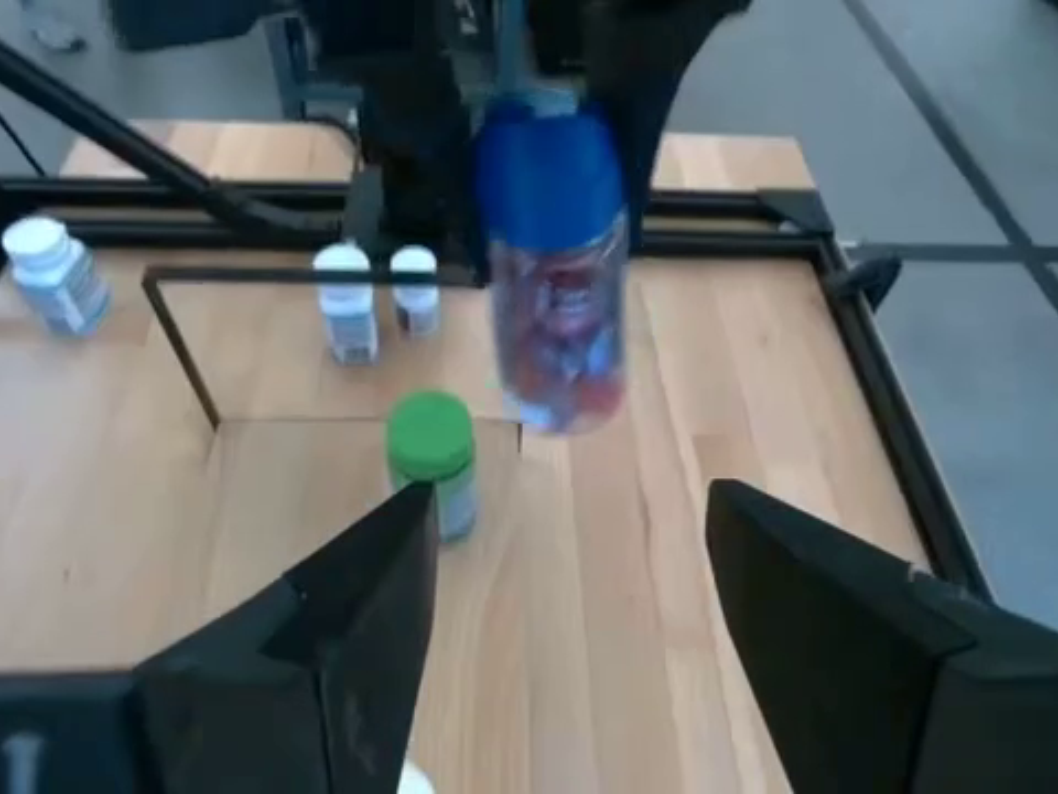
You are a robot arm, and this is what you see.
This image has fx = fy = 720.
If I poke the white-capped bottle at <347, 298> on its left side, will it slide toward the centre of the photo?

yes

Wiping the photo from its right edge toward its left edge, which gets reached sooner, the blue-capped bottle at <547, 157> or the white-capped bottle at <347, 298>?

the blue-capped bottle

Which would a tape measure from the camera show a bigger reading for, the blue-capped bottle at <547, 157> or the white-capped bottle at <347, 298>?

the white-capped bottle

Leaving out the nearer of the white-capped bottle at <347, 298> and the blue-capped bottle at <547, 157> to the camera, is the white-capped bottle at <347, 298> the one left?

yes

